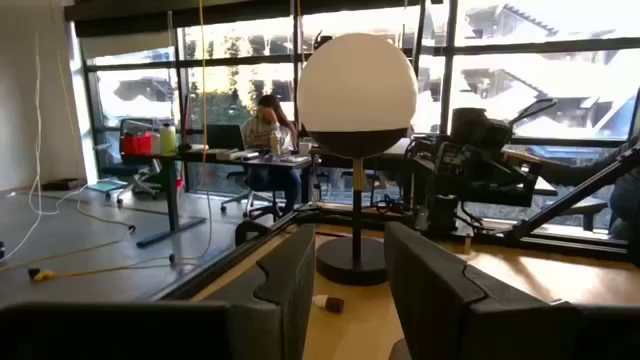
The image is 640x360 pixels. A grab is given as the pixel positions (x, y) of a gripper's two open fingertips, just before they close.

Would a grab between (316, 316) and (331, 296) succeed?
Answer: Yes

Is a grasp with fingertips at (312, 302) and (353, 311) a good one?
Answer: Yes

